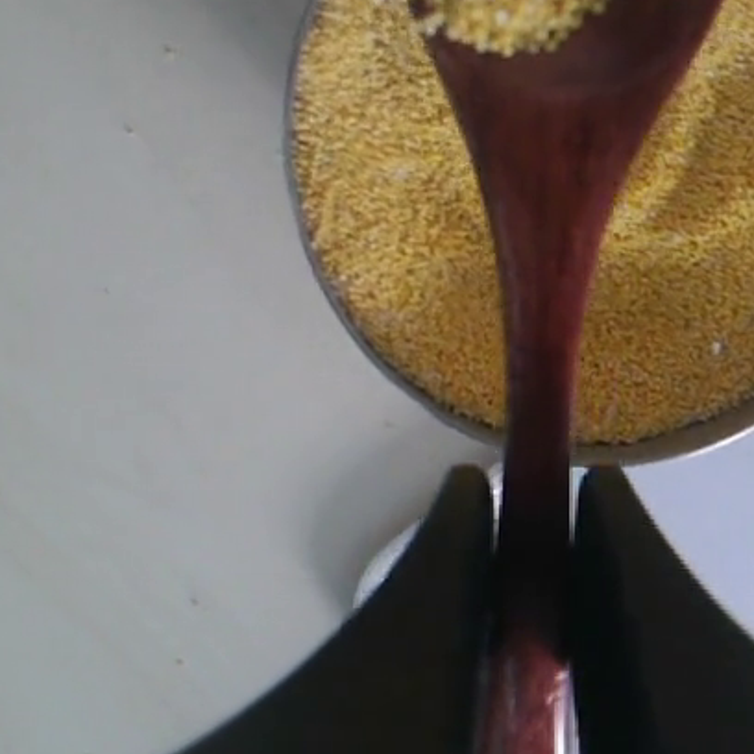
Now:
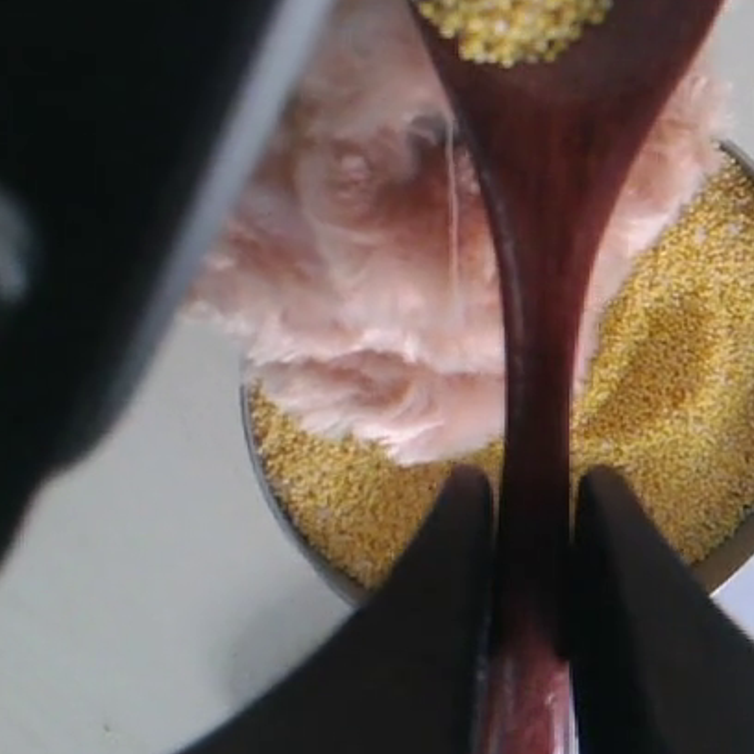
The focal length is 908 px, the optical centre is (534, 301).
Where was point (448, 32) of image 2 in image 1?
moved
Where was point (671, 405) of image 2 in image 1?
[746, 184]
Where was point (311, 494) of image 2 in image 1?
[370, 294]
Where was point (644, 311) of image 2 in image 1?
[707, 82]
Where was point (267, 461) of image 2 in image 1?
[322, 256]
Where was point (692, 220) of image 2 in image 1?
out of view
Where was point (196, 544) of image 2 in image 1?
[271, 406]
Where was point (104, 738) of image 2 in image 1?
[195, 614]
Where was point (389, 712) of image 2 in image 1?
on the gripper
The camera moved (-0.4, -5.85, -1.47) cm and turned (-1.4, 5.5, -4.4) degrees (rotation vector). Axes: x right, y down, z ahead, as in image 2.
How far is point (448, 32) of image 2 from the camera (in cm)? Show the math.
In image 1: it moved, so can't triangulate
Depth by eye ≈ 10.4 cm
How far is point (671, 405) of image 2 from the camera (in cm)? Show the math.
In image 1: (746, 184)
Lens distortion: small
With the camera's turn undone = (746, 184) rotated by (1.4, -5.5, 4.4) degrees = (665, 177)
Parallax in y = 177 - 405 = -228 px
Pixels from centre = 177 - 301 = -124 px
Depth = (focal length × move down - pixels from centre × move ahead) / parallax = (908 × (-5.85) - (-124) × (-1.47)) / (-228) = (-5311.8 - 182.28) / (-228) = -5494.08 / (-228) = 24.1 cm
